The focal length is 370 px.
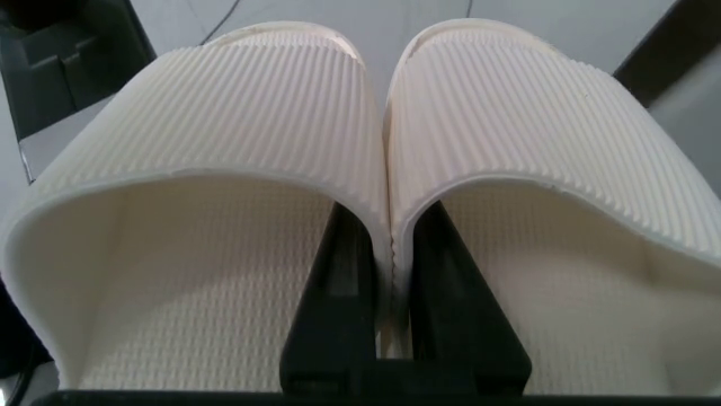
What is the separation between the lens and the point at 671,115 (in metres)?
0.32
